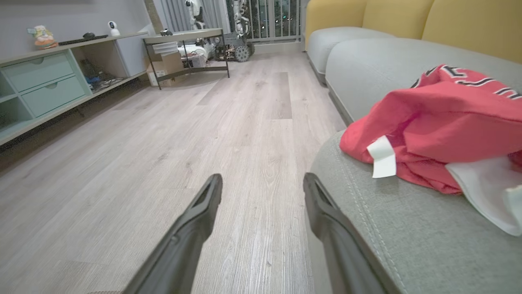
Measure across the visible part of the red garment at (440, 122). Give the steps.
Real size ≈ 14.9 cm
Opposite edges: (414, 183), (463, 69)
Size in the image = √((463 - 414)² + (183 - 69)²) = 124 px
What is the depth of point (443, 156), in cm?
21.2
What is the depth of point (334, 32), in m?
1.858
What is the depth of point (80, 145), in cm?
123.8
